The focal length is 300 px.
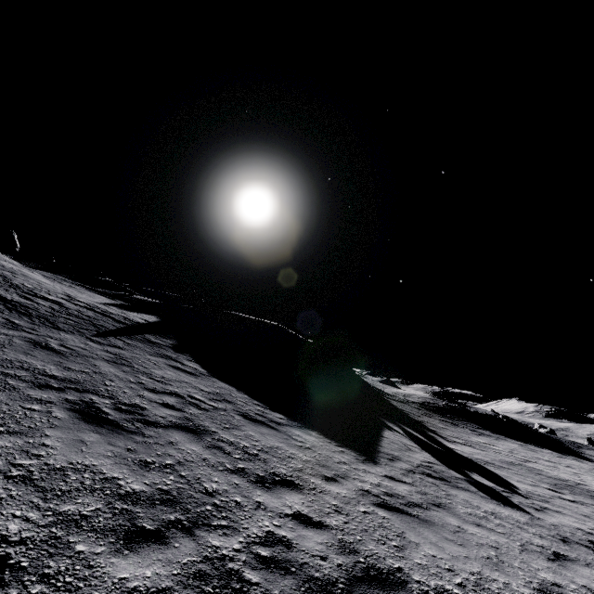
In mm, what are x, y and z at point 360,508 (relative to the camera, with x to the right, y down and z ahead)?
(1153, 3830, 5387)

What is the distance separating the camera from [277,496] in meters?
4.85

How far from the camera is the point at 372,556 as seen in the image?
4.05 m

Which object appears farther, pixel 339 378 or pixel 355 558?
pixel 339 378

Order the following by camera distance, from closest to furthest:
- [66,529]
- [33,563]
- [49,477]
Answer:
[33,563] → [66,529] → [49,477]

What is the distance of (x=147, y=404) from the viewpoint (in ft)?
21.9

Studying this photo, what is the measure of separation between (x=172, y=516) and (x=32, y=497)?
1.44m

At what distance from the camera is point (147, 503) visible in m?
3.61

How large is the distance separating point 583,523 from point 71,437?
13484 mm

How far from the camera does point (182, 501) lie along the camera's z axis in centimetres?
388

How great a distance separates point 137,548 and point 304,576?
5.91ft

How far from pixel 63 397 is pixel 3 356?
2120 millimetres

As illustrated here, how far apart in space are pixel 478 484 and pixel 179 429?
9.80m

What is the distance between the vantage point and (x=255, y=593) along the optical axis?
2867 mm

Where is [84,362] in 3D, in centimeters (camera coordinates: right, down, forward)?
(-559, 173, 783)

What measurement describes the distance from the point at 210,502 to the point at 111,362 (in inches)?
250

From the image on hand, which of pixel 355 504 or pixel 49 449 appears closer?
pixel 49 449

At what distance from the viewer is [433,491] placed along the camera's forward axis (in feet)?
24.9

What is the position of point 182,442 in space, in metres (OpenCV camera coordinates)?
(-2.12, 2.69, 5.49)

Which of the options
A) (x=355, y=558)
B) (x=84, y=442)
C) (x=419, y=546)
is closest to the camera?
(x=355, y=558)

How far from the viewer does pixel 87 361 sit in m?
7.99

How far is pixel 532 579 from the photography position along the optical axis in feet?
15.7
